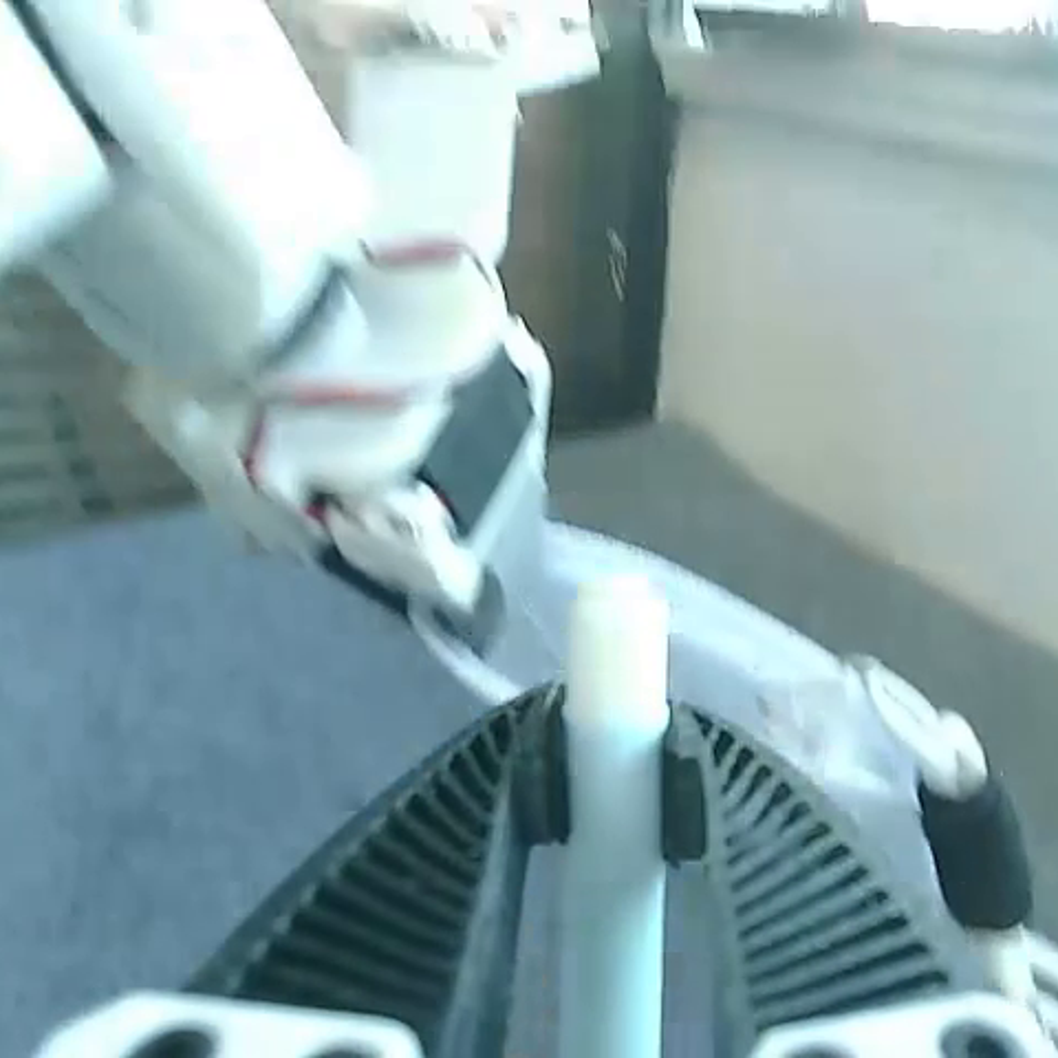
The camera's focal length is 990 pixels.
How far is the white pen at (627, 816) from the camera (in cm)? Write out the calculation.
True size ≈ 1.1 cm
Edge pixels: (572, 816), (661, 817)
Size in the image = √((661 - 572)² + (817 - 816)²) = 89 px
Distance from the camera = focal length · true size / size in the image = 990 · 1.1 / 89 = 12.2 cm
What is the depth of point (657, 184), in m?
0.721
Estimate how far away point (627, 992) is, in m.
0.129
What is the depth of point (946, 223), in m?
0.550
